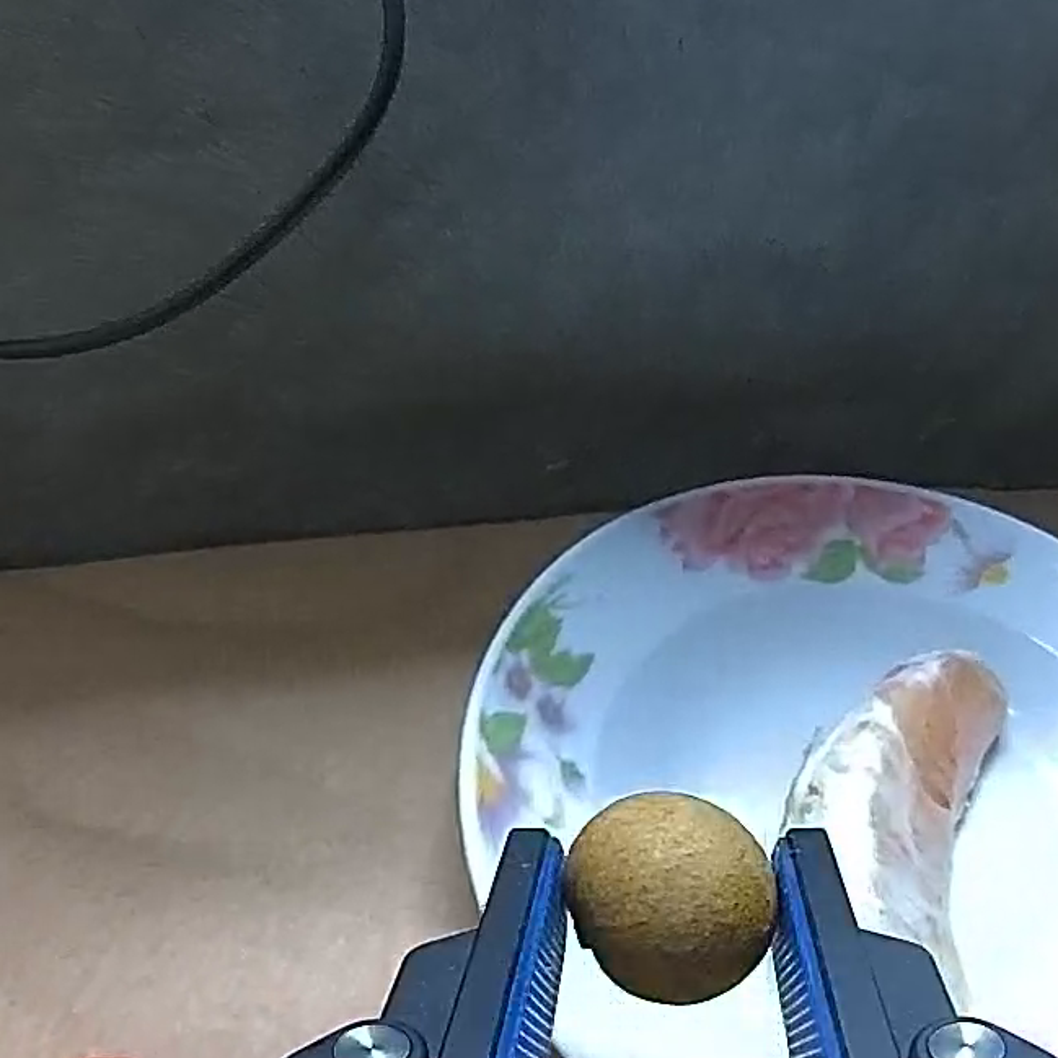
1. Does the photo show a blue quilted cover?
No
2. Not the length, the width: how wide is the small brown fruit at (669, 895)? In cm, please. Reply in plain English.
Side to side, the width of the small brown fruit at (669, 895) is about 2.3 cm.
